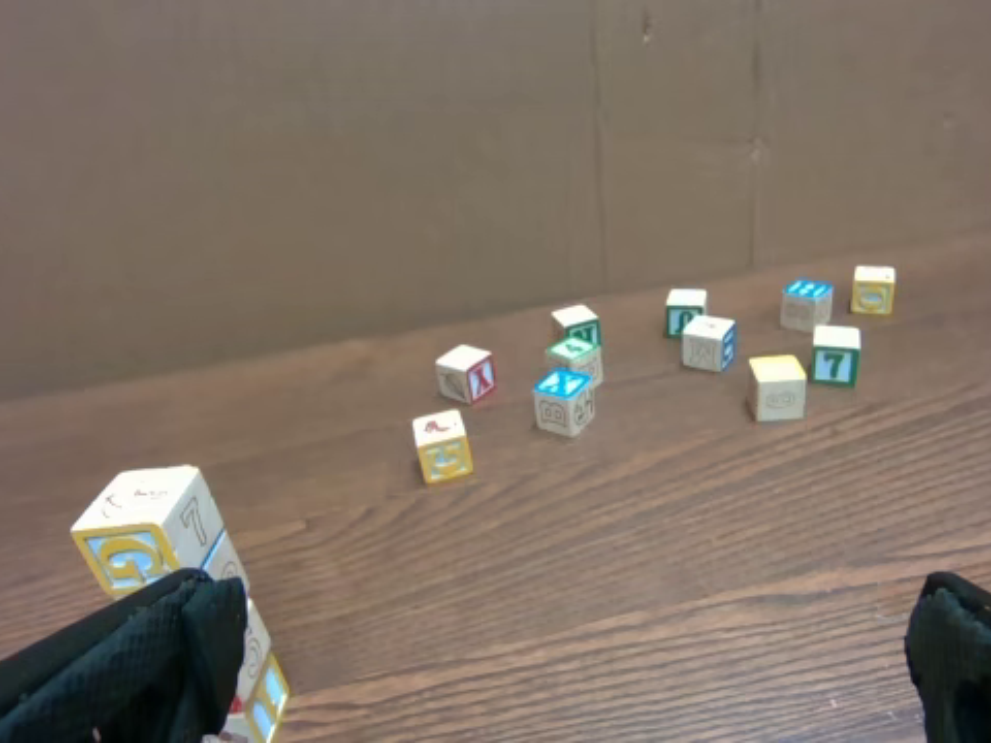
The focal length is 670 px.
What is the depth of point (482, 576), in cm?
34.0
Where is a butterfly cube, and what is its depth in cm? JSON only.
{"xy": [562, 391], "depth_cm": 43.5}
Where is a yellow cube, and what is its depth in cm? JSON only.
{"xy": [438, 430], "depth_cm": 41.0}
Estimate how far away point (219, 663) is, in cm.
8.3
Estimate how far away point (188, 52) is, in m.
0.487
